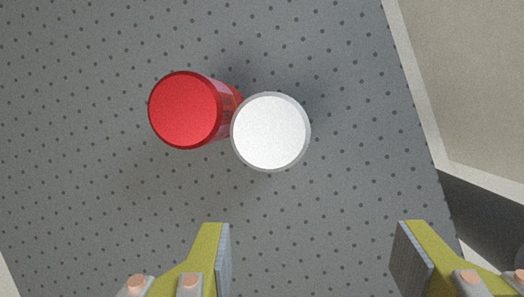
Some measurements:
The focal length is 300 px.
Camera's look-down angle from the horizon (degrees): 80 degrees
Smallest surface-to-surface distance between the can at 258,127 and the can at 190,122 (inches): 0.3 in
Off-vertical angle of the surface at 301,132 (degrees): 90 degrees
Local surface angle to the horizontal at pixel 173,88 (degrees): 0 degrees
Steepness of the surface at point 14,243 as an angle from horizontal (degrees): 0 degrees
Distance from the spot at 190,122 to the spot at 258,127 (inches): 2.2 in
